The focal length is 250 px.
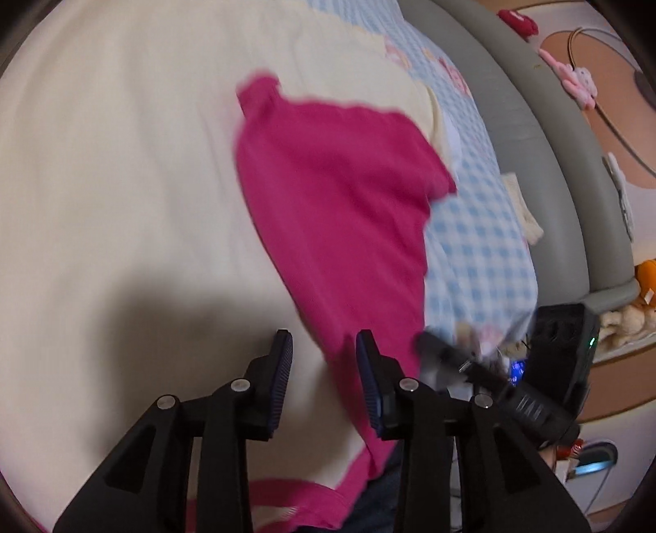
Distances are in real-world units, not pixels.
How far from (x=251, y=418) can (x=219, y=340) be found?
0.162 ft

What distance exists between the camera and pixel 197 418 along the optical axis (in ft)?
0.204

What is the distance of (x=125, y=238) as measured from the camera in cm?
8.4

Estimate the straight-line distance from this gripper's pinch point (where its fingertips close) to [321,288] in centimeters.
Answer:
2.6

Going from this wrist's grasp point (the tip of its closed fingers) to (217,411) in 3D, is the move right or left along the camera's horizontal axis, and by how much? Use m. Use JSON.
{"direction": "left", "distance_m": 0.032}

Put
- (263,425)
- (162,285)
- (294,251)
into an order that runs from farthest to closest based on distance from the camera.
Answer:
(294,251), (162,285), (263,425)

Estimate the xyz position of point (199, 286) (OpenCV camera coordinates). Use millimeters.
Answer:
(-55, 7, 102)

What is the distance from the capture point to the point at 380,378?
0.083 meters

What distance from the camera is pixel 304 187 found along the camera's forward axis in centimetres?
13.9

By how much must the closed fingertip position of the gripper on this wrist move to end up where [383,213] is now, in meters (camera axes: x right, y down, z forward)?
(0.039, -0.073, 0.032)

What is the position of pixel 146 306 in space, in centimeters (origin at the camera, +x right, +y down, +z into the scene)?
(-7.6, 1.5, 8.8)

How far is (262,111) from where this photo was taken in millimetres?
129

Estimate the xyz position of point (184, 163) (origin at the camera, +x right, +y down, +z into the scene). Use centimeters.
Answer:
(-6.9, -5.3, 10.3)

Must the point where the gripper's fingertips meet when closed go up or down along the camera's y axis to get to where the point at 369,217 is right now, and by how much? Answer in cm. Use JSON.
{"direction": "up", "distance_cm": 6.9}

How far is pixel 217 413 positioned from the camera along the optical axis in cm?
6.2

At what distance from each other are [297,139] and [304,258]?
0.072 meters

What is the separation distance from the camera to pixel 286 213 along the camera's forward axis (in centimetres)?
12.9

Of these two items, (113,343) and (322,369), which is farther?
(322,369)

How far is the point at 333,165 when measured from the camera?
14.5 centimetres

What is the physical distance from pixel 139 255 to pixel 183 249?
0.021m

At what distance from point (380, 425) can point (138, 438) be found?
0.247 ft

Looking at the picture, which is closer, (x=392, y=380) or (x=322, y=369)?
(x=392, y=380)

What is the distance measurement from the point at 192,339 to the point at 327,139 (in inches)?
5.32

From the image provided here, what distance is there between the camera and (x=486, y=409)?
60mm

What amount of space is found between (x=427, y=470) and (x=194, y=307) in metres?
0.105

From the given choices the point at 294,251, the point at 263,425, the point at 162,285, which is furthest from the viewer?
the point at 294,251

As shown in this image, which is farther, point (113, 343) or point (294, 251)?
point (294, 251)
